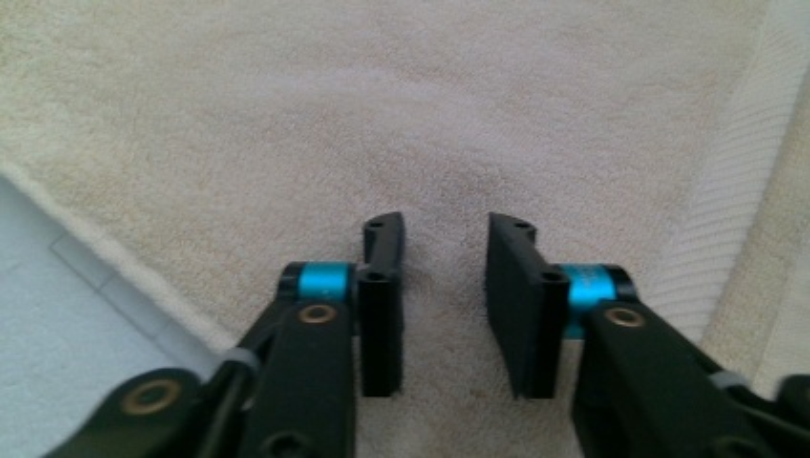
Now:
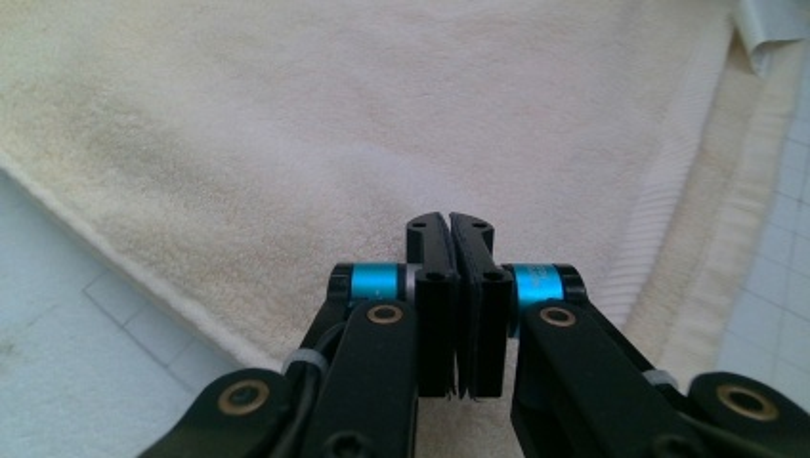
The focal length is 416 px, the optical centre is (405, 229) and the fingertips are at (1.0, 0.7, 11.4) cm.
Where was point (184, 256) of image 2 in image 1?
[146, 218]
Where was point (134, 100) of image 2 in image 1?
[92, 34]
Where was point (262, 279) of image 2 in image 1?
[236, 250]
